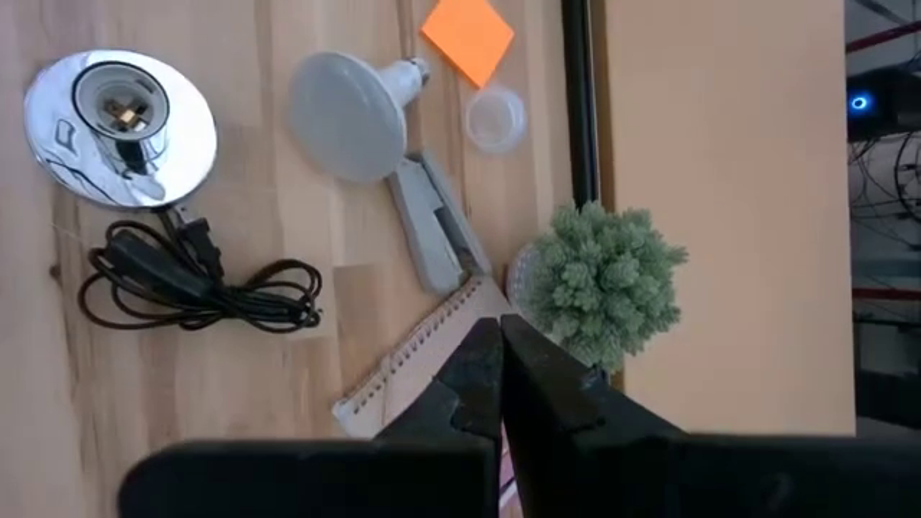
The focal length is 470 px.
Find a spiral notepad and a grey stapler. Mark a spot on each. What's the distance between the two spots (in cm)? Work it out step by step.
Spiral notepad: at (392, 389), depth ≈ 38.5 cm
Grey stapler: at (449, 256), depth ≈ 39.8 cm
Gap across the image ≈ 11.8 cm
Depth gap = 39.8 - 38.5 = 1.3 cm
Total distance = sqrt(gap across the image^2 + depth gap^2) = sqrt(11.8^2 + 1.3^2) = 11.9 cm
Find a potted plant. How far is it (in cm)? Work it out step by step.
Location: (590, 275)
Opposite edges: (550, 232), (661, 331)
Apparent size = sqrt((661 - 550)^2 + (331 - 232)^2) = 149 px
Physical size ≈ 12.4 cm
Depth = focal length * physical size / apparent size = 470 * 12.4 / 149 = 39.1 cm
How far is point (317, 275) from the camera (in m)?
0.34
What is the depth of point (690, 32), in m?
0.64
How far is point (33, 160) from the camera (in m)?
0.28
